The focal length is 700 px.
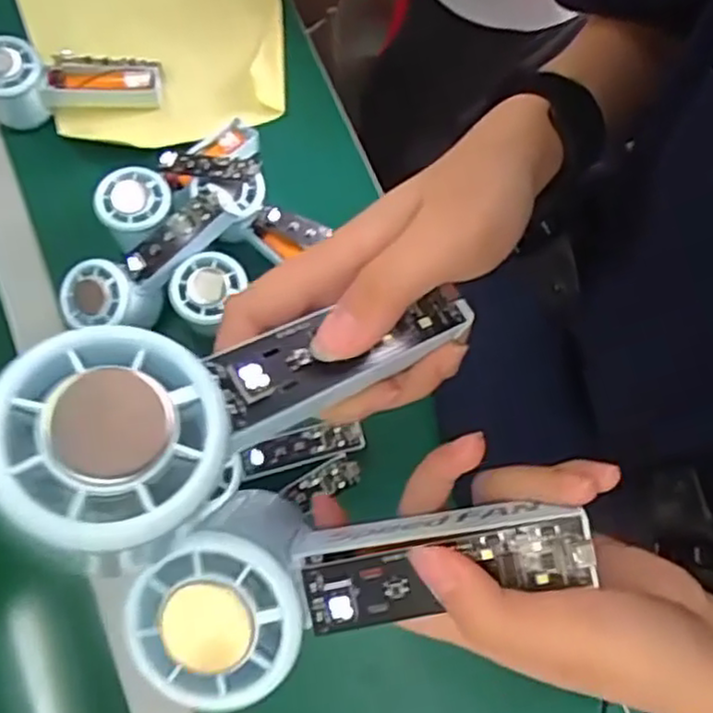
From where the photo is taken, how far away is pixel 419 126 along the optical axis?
93.1cm

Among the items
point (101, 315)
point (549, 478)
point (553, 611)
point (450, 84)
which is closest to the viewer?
point (553, 611)

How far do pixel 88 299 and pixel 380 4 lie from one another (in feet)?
3.720

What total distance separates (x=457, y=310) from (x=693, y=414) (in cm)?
11.2

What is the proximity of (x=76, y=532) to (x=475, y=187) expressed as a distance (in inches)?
6.25

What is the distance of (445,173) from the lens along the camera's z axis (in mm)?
241

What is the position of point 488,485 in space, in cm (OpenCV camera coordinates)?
(4.9, 4.8, 26.0)

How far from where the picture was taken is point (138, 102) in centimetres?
62.7

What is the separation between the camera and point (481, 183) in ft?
0.768

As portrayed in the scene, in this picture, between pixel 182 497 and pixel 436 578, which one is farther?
pixel 436 578

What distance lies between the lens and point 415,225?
0.223 metres

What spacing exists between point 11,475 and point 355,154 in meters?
0.536

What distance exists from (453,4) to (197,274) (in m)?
0.389

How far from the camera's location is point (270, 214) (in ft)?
1.866

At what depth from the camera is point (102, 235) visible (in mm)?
569

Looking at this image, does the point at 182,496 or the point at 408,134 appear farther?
the point at 408,134

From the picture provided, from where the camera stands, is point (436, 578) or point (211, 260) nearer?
point (436, 578)

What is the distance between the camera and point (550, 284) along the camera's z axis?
0.306m

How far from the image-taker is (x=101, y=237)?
1.863 ft

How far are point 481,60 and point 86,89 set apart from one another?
524 millimetres

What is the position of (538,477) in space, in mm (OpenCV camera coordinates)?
(64, 43, 245)

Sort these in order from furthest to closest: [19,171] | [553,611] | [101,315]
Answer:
[19,171] > [101,315] > [553,611]

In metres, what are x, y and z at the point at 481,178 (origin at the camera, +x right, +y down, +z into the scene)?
(0.043, -0.061, 0.235)
